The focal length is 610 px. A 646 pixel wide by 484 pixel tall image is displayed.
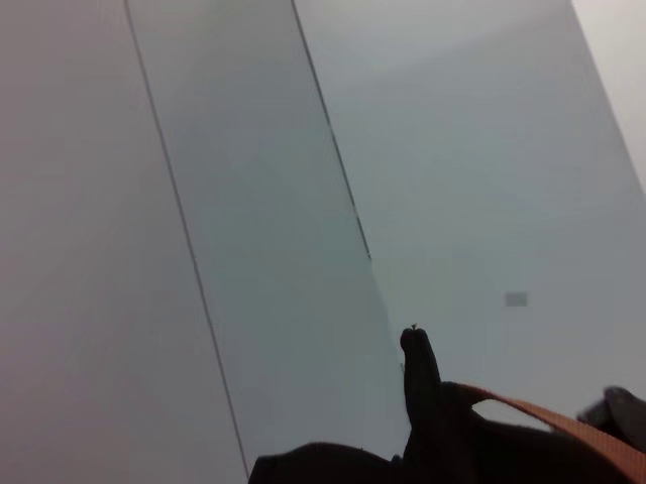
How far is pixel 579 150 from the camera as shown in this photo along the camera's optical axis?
895 mm

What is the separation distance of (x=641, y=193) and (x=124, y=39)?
703 mm

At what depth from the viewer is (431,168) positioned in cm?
98.9

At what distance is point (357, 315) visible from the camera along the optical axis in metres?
0.941

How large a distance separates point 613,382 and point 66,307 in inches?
28.73

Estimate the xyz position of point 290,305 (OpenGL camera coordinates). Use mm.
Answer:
(-34, -78, -798)

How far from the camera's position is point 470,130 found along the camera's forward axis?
96.3cm

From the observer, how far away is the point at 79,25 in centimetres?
63.0

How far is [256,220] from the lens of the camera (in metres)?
0.796

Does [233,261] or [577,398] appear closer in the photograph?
[233,261]

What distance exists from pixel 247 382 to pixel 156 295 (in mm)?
149

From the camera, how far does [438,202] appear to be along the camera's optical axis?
98.3 cm

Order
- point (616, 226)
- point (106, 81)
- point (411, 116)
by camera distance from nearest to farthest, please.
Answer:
1. point (106, 81)
2. point (616, 226)
3. point (411, 116)

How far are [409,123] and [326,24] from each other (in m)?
0.240

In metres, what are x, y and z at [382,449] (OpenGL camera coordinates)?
(0.093, -0.290, -0.877)

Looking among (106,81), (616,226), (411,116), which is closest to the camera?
(106,81)

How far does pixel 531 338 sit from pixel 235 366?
0.477 metres

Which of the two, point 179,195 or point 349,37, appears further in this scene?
point 349,37

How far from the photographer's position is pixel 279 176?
2.888 feet

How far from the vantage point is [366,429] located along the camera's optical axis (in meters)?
0.859

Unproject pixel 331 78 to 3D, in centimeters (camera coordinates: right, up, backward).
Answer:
(2.6, 29.1, -107.0)

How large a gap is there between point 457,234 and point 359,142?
229 millimetres

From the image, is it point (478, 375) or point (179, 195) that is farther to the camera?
point (478, 375)
